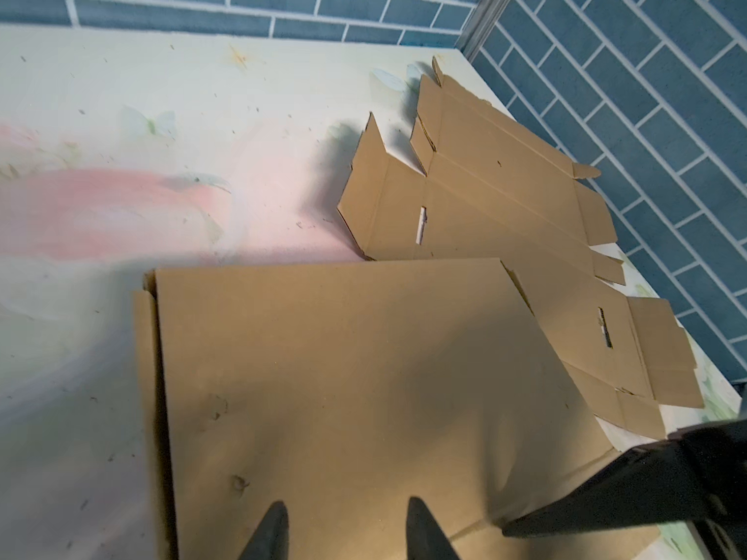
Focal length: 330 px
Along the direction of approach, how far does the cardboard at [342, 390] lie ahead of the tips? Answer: Close to 3.2 inches.
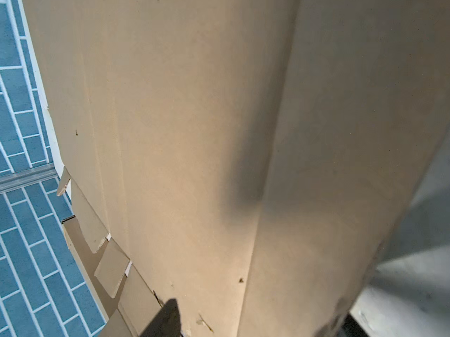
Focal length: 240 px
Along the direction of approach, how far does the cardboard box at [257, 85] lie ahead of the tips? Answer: Close to 1.1 inches.
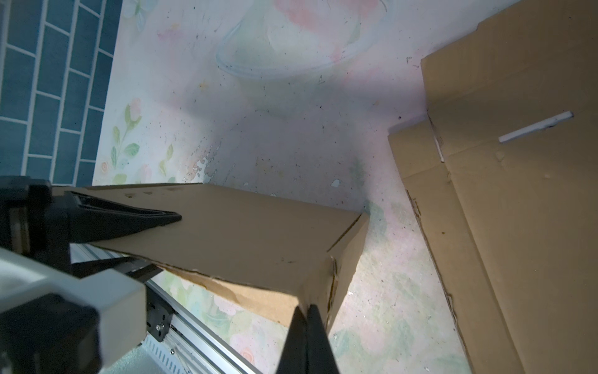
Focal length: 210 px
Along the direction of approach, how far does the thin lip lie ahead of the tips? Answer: Close to 12.5 inches.
